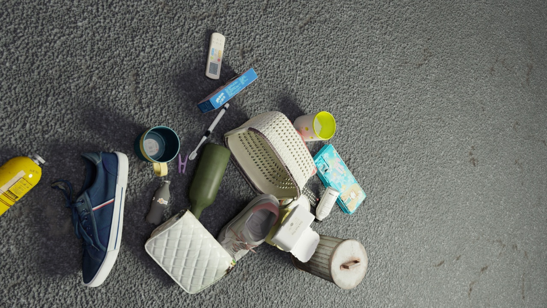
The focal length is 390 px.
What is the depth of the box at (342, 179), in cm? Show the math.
Edges: (319, 151), (357, 208)
True span ≈ 21.6 cm
Span in pixels = √((357 - 319)² + (208 - 151)²) = 69 px
Distance from the camera = focal length × true span / span in pixels = 390 × 21.6 / 69 = 122.1 cm
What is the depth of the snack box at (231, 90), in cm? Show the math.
Edges: (201, 110), (254, 71)
True span ≈ 17.4 cm
Span in pixels = √((254 - 201)² + (110 - 71)²) = 66 px
Distance from the camera = focal length × true span / span in pixels = 390 × 17.4 / 66 = 102.8 cm
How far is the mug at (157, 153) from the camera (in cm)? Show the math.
Edges: (134, 140), (167, 173)
True span ≈ 10.8 cm
Span in pixels = √((167 - 134)² + (173 - 140)²) = 47 px
Distance from the camera = focal length × true span / span in pixels = 390 × 10.8 / 47 = 89.6 cm
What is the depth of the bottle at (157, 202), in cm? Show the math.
Edges: (167, 180), (151, 223)
True span ≈ 11.3 cm
Span in pixels = √((167 - 151)² + (223 - 180)²) = 46 px
Distance from the camera = focal length × true span / span in pixels = 390 × 11.3 / 46 = 95.8 cm
